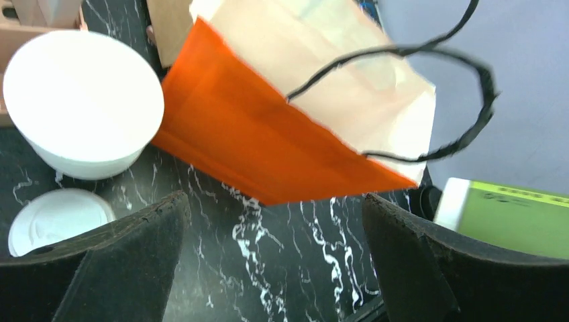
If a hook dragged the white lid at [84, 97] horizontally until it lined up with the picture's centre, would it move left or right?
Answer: right
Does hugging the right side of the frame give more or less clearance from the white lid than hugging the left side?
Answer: more
